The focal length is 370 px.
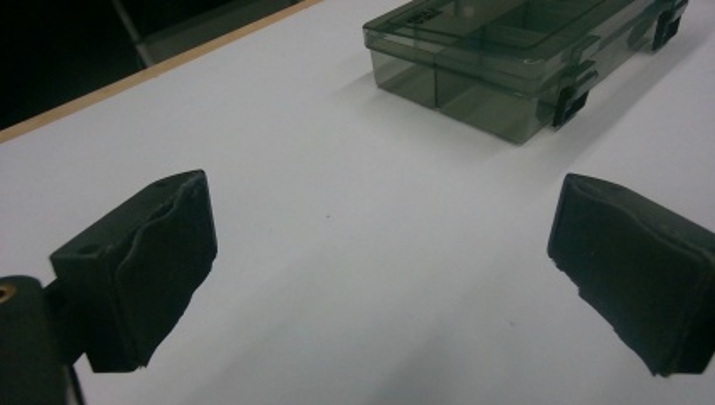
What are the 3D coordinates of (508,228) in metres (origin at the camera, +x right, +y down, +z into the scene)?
(0.070, 0.012, 0.171)

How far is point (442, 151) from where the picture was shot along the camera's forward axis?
0.719ft

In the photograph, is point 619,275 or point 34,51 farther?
point 34,51

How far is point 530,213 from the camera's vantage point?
0.175m

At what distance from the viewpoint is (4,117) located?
133.4 centimetres

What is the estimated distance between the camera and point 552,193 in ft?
0.597

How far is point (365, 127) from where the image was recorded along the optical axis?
25.0 centimetres

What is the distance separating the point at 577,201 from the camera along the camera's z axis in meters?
0.082

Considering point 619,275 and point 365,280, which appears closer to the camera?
point 619,275

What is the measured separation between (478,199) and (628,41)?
0.162m

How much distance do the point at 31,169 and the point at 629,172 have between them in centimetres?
40.3

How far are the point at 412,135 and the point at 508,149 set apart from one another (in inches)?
2.31

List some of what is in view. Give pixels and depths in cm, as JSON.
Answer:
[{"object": "box", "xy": [513, 58], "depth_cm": 18.3}]

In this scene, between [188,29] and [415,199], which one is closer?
[415,199]

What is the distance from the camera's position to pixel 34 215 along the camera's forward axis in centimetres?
23.7

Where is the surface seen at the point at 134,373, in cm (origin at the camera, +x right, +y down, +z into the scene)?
(-9.0, 6.9, 14.7)

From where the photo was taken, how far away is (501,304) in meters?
0.145

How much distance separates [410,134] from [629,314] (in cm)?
17.9
